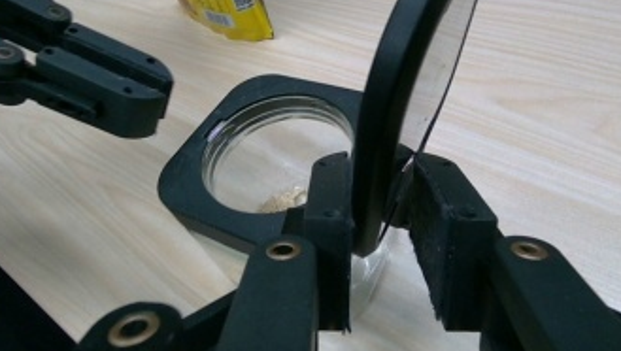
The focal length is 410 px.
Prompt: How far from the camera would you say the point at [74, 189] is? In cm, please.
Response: Roughly 27.9 centimeters.

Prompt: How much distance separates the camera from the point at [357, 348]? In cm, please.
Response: The depth is 18.3 centimeters.

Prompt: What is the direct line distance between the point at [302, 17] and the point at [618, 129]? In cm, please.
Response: Just about 25.1 centimeters.

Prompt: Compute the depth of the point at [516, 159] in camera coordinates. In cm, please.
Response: Estimated at 22.3 centimeters.

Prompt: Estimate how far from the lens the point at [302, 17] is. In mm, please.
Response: 352 millimeters or so.

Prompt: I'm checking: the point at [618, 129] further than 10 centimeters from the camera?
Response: Yes.

